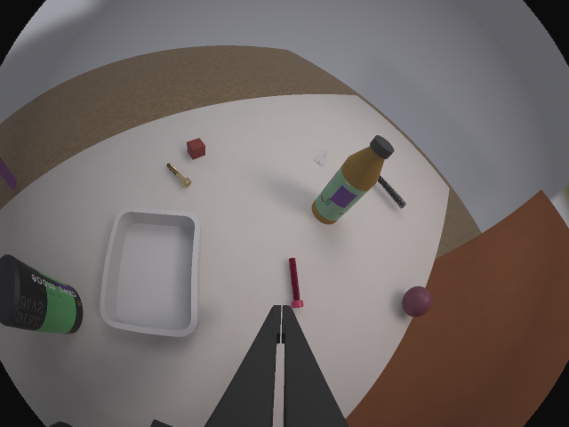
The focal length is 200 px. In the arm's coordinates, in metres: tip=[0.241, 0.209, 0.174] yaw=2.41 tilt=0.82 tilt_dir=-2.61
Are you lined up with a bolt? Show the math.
Bolt: at (294, 285)
Where the gripper would land if lowered vertically: (260, 314)
Error right in the picture ≈ 0.040 m
Error up in the picture ≈ 0.041 m
Picture right, in the arm's axes = (cos(yaw), sin(yaw)) = (cos(2.41), sin(2.41)) = (-0.744, 0.668)
Picture up, in the arm's axes = (-sin(yaw), cos(yaw)) = (-0.668, -0.744)
Move = error right × picture right + error up × picture up = 0.040 × (-0.744, 0.668) + 0.041 × (-0.668, -0.744) = (-0.057, -0.004) m
Goal = tip + move = (0.241, 0.209) + (-0.057, -0.004) = (0.184, 0.205) m
Distance to move = √((-0.057)² + (-0.004)²) = 0.057 m
Lined up (within 0.02 m)? 0.057 ≥ 0.02, so no
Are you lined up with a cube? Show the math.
Cube: at (196, 149)
Where the gripper would land if lowered vertically: (260, 314)
Error right in the picture ≈ -0.136 m
Error up in the picture ≈ 0.229 m
Picture right, in the arm's axes = (cos(yaw), sin(yaw)) = (cos(2.41), sin(2.41)) = (-0.744, 0.668)
Picture up, in the arm's axes = (-sin(yaw), cos(yaw)) = (-0.668, -0.744)
Move = error right × picture right + error up × picture up = -0.136 × (-0.744, 0.668) + 0.229 × (-0.668, -0.744) = (-0.052, -0.261) m
Goal = tip + move = (0.241, 0.209) + (-0.052, -0.261) = (0.189, -0.052) m
Distance to move = √((-0.052)² + (-0.261)²) = 0.266 m
Lined up (within 0.02 m)? 0.266 ≥ 0.02, so no
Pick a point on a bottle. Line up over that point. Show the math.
Bottle: at (351, 181)
Where the gripper would land if lowered vertically: (260, 314)
Error right in the picture ≈ 0.086 m
Error up in the picture ≈ 0.156 m
Picture right, in the arm's axes = (cos(yaw), sin(yaw)) = (cos(2.41), sin(2.41)) = (-0.744, 0.668)
Picture up, in the arm's axes = (-sin(yaw), cos(yaw)) = (-0.668, -0.744)
Move = error right × picture right + error up × picture up = 0.086 × (-0.744, 0.668) + 0.156 × (-0.668, -0.744) = (-0.168, -0.059) m
Goal = tip + move = (0.241, 0.209) + (-0.168, -0.059) = (0.073, 0.150) m
Distance to move = √((-0.168)² + (-0.059)²) = 0.178 m
Lined up before moving (within 0.02 m)? 0.178 ≥ 0.02, so no
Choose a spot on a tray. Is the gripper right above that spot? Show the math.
Tray: at (153, 272)
Where the gripper would land if lowered vertically: (260, 314)
Error right in the picture ≈ -0.140 m
Error up in the picture ≈ 0.029 m
Picture right, in the arm's axes = (cos(yaw), sin(yaw)) = (cos(2.41), sin(2.41)) = (-0.744, 0.668)
Picture up, in the arm's axes = (-sin(yaw), cos(yaw)) = (-0.668, -0.744)
Move = error right × picture right + error up × picture up = -0.140 × (-0.744, 0.668) + 0.029 × (-0.668, -0.744) = (0.085, -0.115) m
Goal = tip + move = (0.241, 0.209) + (0.085, -0.115) = (0.326, 0.094) m
Distance to move = √(0.085² + (-0.115)²) = 0.143 m
Lined up (within 0.02 m)? 0.143 ≥ 0.02, so no
